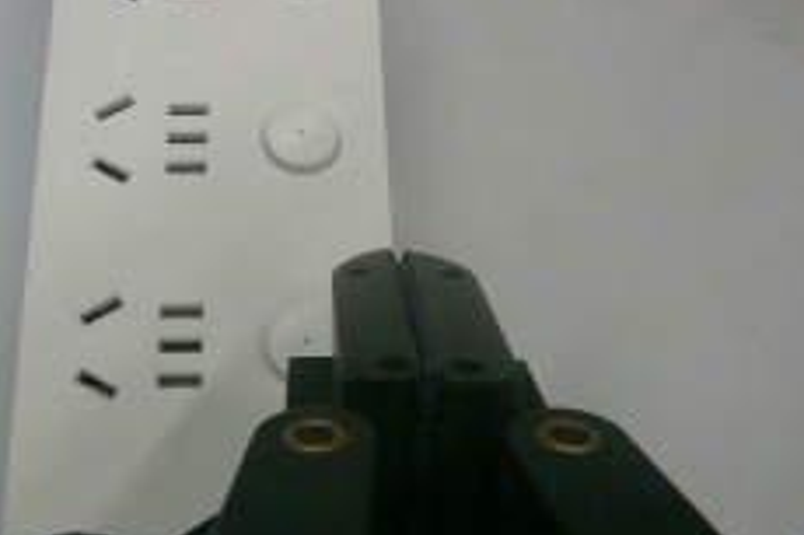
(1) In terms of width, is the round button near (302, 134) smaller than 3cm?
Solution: yes
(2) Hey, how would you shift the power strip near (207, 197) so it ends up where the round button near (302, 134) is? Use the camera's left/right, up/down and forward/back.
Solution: right 1.8cm, then up 1.3cm, then forward 0.4cm
